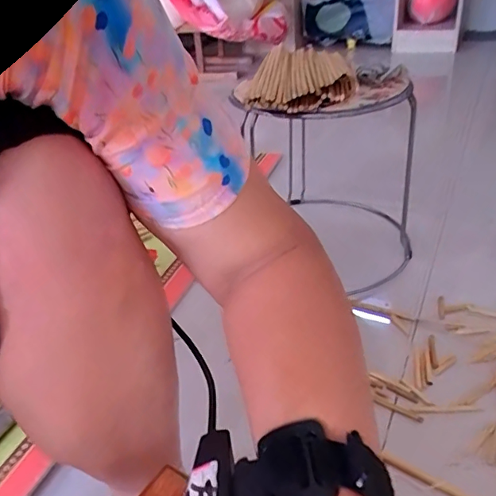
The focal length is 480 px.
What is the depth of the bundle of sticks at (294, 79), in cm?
74.9
